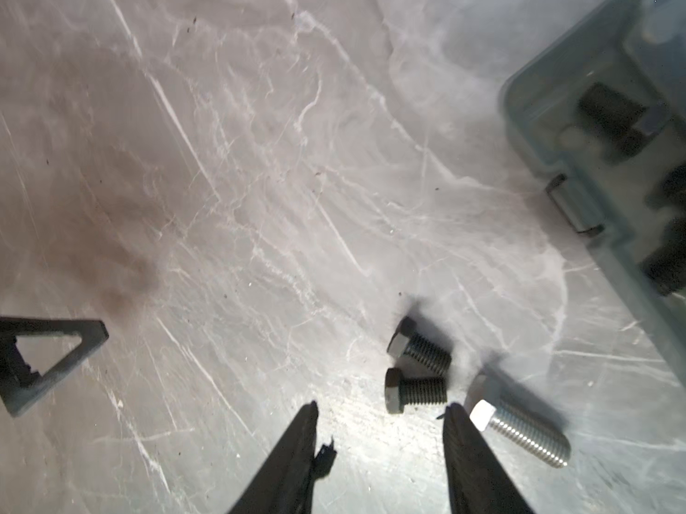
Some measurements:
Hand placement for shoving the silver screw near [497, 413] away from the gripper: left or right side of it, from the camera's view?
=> left
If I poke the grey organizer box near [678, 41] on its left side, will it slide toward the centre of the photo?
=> no
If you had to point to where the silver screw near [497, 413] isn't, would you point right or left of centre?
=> left
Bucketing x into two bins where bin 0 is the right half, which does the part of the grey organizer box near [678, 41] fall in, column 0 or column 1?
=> column 0
